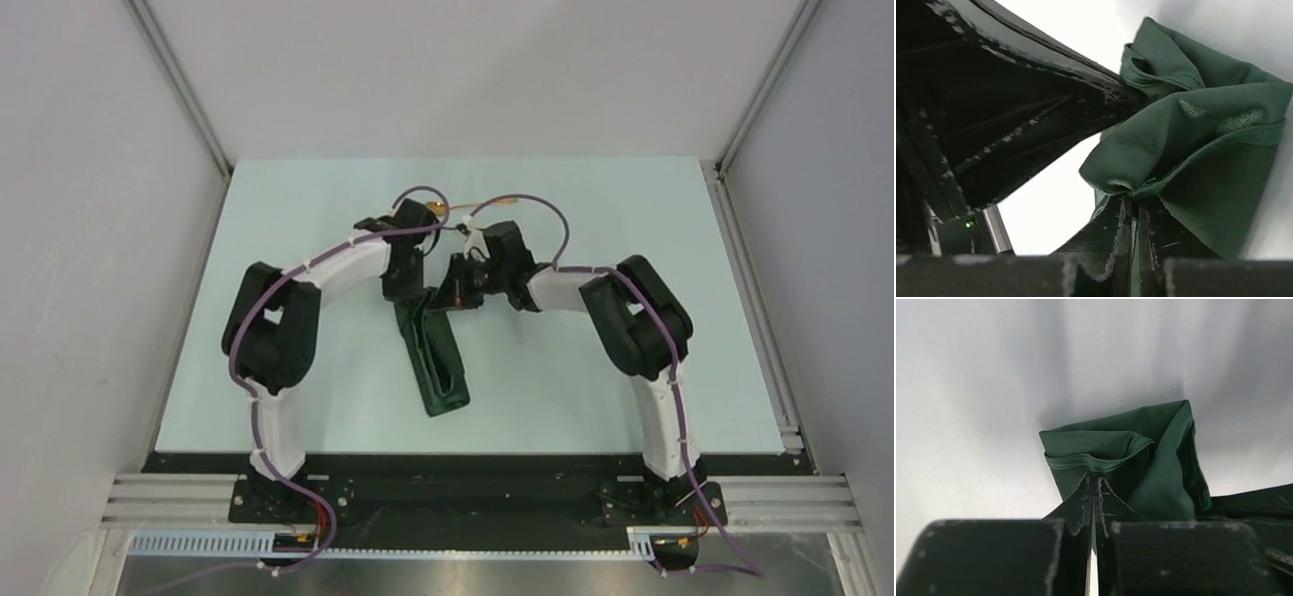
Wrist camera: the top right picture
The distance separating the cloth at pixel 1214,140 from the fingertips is 3.7 centimetres.
